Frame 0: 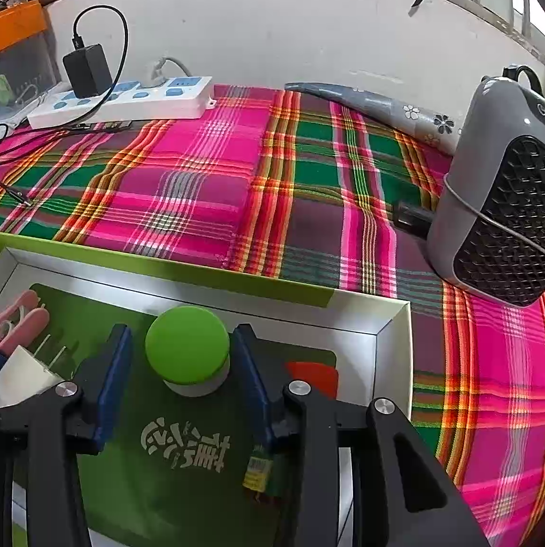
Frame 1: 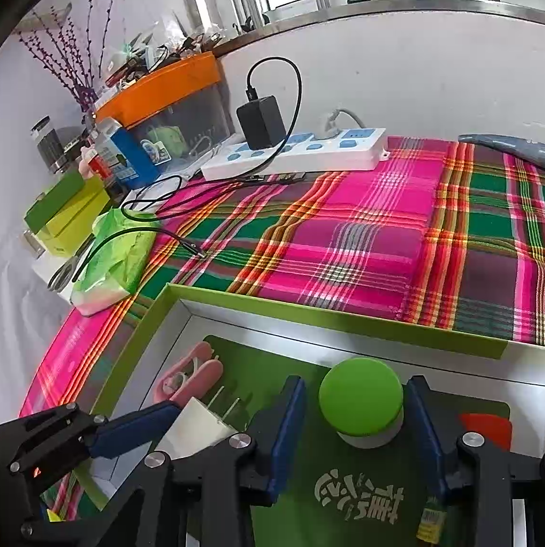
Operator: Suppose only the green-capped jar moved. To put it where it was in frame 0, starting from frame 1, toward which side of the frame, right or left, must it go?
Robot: Left.
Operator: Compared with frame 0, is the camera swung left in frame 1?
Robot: Yes.
